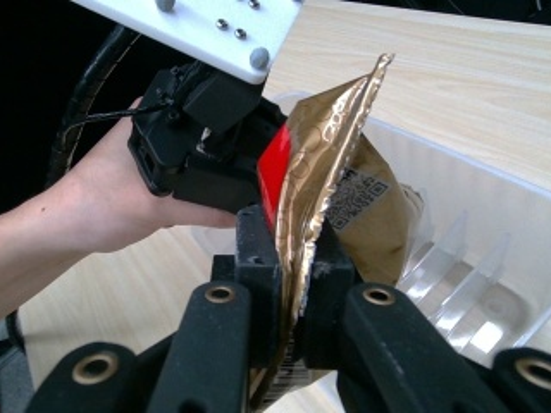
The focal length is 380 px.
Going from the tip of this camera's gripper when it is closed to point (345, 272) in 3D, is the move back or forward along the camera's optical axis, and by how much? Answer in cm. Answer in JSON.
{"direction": "back", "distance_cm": 3.7}

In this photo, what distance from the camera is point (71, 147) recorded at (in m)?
0.209

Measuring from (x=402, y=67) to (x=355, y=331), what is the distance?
42.7 cm

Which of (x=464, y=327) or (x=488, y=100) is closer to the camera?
(x=464, y=327)

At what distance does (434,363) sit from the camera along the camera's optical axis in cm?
5.5

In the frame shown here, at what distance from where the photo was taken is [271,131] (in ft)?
0.653

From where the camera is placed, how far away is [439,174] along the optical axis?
24.7cm

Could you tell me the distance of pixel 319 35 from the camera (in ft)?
1.753

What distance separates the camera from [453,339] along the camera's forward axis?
0.251 meters

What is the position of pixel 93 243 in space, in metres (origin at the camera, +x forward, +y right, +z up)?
(0.206, -0.105, -0.021)

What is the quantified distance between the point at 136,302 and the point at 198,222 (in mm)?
191

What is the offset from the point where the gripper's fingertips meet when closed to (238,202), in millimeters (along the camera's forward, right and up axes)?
(74, -17, 9)

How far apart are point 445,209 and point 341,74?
10.09 inches

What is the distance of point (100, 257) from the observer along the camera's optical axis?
0.404 metres

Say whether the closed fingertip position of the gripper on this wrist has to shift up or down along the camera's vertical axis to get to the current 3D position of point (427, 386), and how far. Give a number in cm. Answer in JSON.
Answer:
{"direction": "down", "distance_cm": 1.7}

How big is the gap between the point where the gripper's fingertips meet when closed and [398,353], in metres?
0.061

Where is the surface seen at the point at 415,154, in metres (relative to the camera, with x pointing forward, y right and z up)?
(0.253, 0.090, 0.034)

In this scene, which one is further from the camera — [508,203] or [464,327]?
[464,327]

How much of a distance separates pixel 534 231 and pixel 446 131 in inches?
6.69

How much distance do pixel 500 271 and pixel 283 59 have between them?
397 millimetres

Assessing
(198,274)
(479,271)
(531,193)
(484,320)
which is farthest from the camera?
(198,274)

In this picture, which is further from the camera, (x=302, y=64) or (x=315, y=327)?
(x=302, y=64)

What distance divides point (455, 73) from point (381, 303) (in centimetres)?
40.0

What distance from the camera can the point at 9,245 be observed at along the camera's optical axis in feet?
0.665

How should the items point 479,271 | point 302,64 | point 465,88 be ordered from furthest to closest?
point 302,64, point 465,88, point 479,271

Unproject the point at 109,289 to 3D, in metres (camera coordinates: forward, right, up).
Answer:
(0.371, -0.171, -0.086)

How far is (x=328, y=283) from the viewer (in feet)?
0.250
